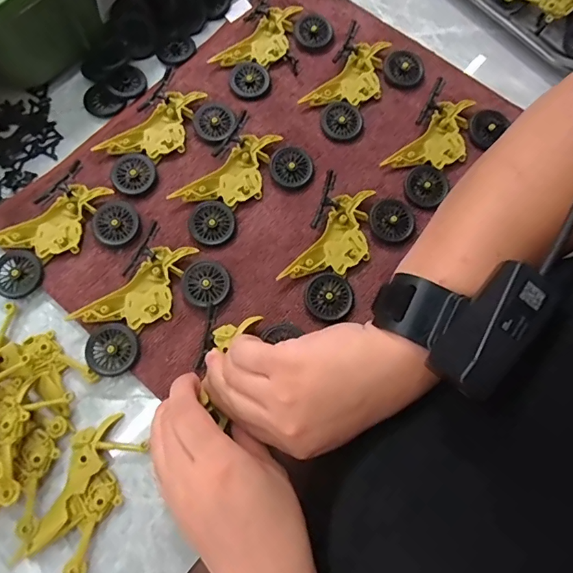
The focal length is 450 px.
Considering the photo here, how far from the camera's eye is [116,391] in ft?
1.097

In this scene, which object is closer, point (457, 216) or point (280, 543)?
point (280, 543)

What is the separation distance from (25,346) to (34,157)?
16.8 centimetres

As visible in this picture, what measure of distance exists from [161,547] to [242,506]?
100 millimetres

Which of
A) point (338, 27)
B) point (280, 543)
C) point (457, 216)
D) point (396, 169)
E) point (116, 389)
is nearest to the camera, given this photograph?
point (280, 543)

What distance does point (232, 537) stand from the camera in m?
0.250

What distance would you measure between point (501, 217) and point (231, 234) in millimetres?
198

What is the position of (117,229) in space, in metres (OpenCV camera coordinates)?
(-0.137, -0.046, 0.355)

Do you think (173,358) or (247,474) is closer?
(247,474)

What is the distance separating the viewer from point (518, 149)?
260 millimetres

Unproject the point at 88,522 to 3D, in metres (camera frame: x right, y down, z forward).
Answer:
(-0.132, 0.157, 0.304)

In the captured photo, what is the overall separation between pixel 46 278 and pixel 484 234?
31.6 centimetres

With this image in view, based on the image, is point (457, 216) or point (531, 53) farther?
point (531, 53)

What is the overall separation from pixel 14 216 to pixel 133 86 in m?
0.159

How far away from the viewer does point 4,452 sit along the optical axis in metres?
0.290

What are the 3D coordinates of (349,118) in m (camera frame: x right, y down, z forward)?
(0.056, -0.151, 0.394)

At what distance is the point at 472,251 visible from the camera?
259mm

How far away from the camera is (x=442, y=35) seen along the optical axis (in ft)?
1.443

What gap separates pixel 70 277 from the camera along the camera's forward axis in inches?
13.73

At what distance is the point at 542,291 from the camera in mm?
222

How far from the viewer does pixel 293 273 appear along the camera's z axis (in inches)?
13.87

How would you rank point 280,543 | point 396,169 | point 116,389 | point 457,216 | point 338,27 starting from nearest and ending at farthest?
point 280,543
point 457,216
point 116,389
point 396,169
point 338,27

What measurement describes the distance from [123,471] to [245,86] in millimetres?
333
